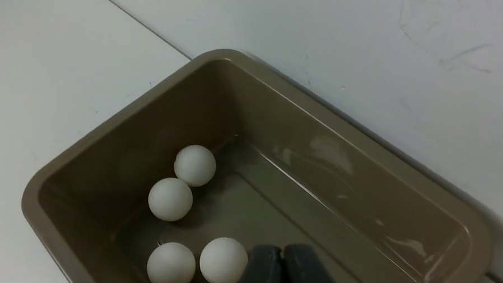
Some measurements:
[request] Considering only the image's vertical axis, to reach the white table tennis ball at (x=194, y=164), which way does the plain ball at (x=172, y=261) need to move?
1: down
2: up
[reply] 2
[request] Can you confirm whether the white table tennis ball at (x=194, y=164) is wider than 3 inches?
1: No
2: Yes
[reply] 1
